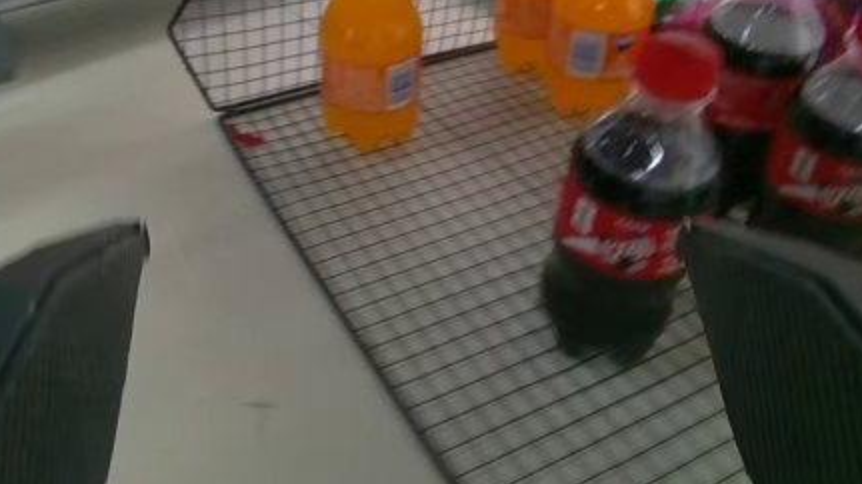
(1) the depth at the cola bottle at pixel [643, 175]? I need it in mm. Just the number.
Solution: 312
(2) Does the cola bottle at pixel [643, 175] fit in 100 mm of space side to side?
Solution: yes
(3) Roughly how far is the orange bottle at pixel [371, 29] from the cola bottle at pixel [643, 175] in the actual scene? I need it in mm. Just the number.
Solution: 192
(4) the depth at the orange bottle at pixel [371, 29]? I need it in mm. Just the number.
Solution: 450
